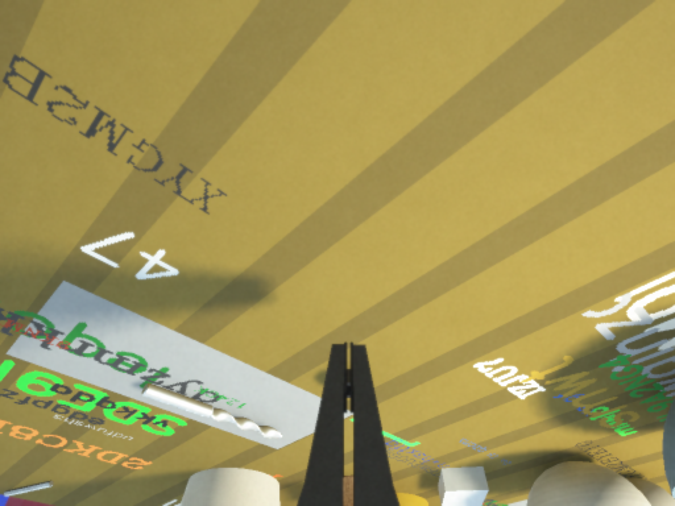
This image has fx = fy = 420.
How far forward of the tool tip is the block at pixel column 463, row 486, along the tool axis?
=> 2.0 cm
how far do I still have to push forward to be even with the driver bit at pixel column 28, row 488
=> 2.2 cm
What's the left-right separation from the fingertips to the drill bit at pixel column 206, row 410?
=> 6.5 cm to the left
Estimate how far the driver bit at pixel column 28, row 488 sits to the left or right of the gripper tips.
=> 20.5 cm to the left
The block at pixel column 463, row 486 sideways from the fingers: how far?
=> 7.2 cm to the right
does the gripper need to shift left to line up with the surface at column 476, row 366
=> no
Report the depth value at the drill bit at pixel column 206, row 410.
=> 19.9 cm
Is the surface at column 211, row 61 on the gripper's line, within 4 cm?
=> no
